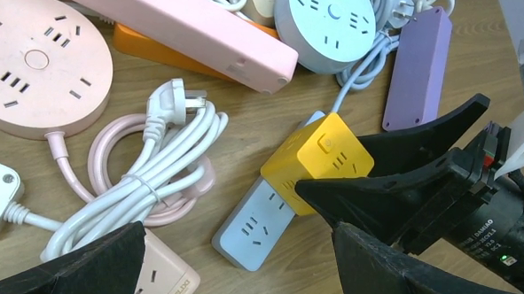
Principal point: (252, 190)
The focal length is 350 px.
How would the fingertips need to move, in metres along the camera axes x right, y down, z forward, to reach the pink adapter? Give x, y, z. -0.054, 0.049, 0.076
